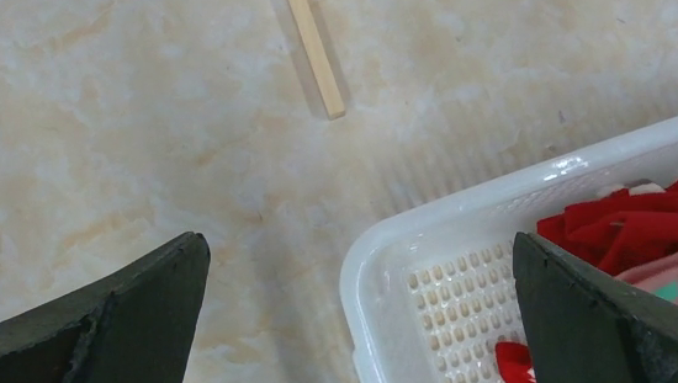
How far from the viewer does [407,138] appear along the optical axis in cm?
39.7

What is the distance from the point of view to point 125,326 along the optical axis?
100 mm

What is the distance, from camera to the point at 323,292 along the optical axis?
15.47 inches

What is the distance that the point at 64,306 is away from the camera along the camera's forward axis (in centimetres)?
9.6

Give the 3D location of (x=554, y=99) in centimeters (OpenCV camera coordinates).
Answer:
(16.5, -7.1, 39.8)

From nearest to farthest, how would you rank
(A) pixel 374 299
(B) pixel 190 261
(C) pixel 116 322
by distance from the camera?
(C) pixel 116 322
(B) pixel 190 261
(A) pixel 374 299

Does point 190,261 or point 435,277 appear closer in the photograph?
point 190,261

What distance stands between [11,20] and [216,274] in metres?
0.243

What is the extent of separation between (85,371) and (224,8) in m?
0.358

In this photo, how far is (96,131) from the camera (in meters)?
0.396

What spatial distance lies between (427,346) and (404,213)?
0.143 metres

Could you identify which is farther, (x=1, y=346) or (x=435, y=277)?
(x=435, y=277)

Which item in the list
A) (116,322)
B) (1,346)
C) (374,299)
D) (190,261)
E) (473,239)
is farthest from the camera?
(473,239)

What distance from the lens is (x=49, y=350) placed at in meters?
0.077

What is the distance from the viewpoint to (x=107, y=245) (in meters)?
0.393

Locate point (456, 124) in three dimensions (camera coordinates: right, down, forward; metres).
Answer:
(0.089, -0.050, 0.397)

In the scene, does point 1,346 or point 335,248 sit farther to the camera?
point 335,248

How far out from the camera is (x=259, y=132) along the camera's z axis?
15.62 inches

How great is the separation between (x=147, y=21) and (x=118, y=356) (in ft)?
1.166

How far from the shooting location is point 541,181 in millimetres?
292

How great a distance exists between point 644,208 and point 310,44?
0.808ft

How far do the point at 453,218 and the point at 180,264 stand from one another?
0.192 meters

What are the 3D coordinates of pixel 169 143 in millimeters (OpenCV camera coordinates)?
(-124, -36, 396)
